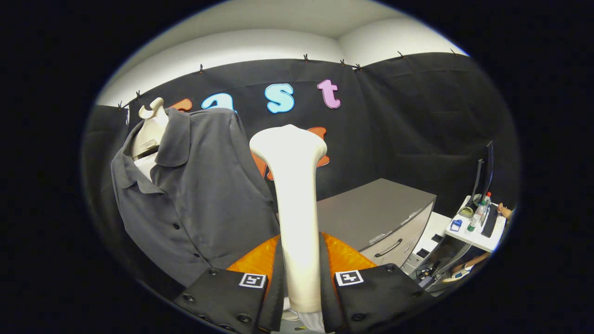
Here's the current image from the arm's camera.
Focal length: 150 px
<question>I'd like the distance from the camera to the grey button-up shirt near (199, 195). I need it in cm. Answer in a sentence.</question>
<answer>The grey button-up shirt near (199, 195) sits about 25.7 cm away.</answer>
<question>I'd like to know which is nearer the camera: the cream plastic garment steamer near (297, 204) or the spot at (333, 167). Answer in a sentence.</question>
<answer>That's the cream plastic garment steamer near (297, 204).</answer>
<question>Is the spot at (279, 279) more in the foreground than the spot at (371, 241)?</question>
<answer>yes</answer>
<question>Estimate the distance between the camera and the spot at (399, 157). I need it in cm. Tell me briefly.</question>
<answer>Roughly 112.6 cm from the viewpoint.</answer>
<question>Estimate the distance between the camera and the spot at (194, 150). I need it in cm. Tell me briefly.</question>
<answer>Roughly 24.9 cm from the viewpoint.</answer>
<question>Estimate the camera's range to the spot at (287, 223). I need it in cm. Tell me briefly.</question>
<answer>Roughly 11.3 cm from the viewpoint.</answer>
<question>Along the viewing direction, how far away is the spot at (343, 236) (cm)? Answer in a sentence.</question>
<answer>The spot at (343, 236) sits about 37.3 cm away.</answer>
